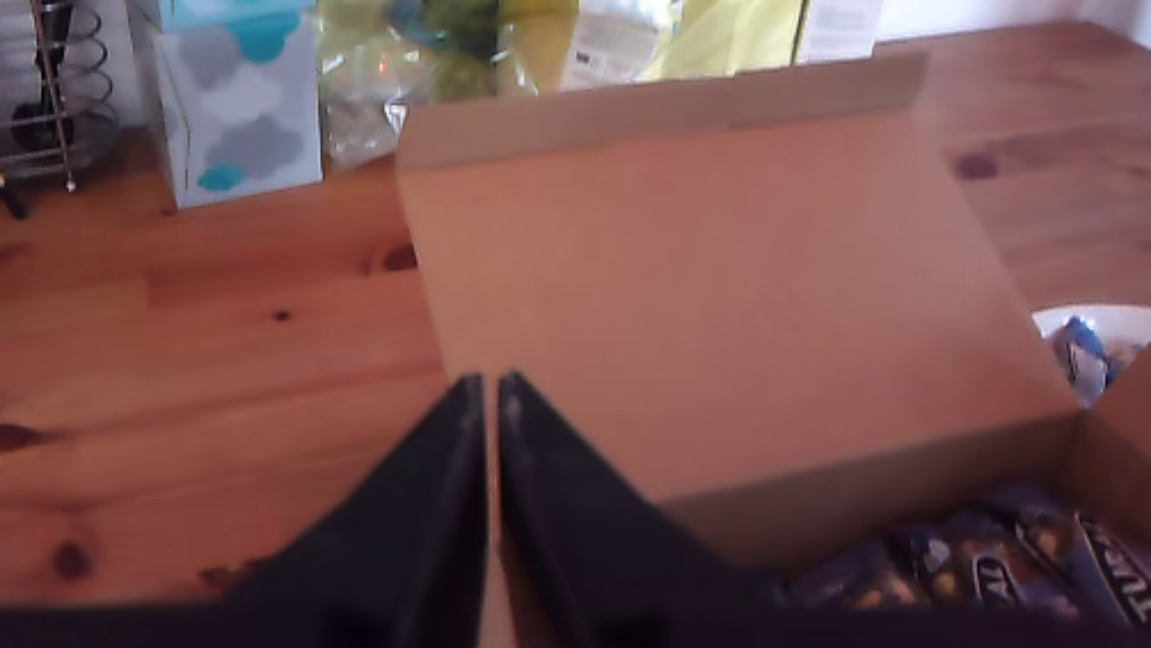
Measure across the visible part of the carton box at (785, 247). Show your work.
Real size ~ 18.8 cm
Edges: (776, 71), (802, 565)
Size in the image = sqrt((802 - 776)**2 + (565 - 71)**2) = 495 px
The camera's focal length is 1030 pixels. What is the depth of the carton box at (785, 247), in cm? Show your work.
Depth = focal length * real size / size in the image = 1030 * 18.8 / 495 = 39.1 cm
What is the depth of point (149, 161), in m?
0.713
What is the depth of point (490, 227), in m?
0.376
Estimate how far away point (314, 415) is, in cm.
49.6
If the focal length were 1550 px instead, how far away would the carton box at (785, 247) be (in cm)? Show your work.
Depth = focal length * real size / size in the image = 1550 * 18.8 / 495 = 58.9 cm
